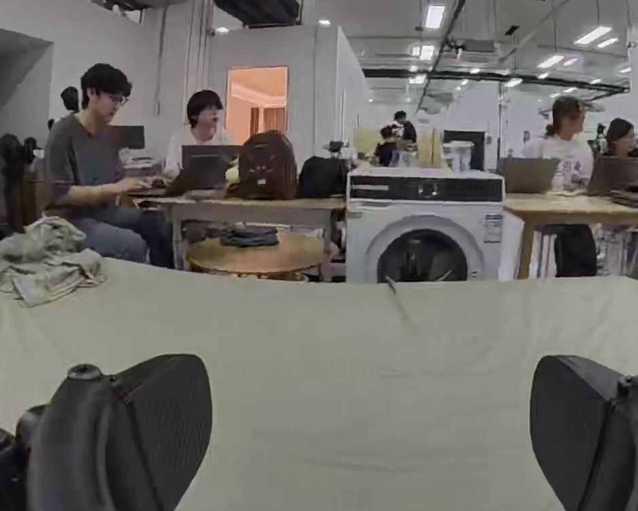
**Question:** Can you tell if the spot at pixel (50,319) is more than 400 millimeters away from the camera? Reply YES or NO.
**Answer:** YES.

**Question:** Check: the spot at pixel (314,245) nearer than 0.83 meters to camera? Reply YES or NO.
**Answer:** NO.

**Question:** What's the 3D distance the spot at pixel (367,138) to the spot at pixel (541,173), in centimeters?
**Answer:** Close to 561.6 centimeters.

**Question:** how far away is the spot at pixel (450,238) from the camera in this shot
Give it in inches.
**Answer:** Depth: 53.9 inches.

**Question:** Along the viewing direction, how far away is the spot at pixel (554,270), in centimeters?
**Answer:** It's 194.4 centimeters away.

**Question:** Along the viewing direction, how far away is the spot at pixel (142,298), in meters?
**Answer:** The camera is 0.899 meters from the spot at pixel (142,298).

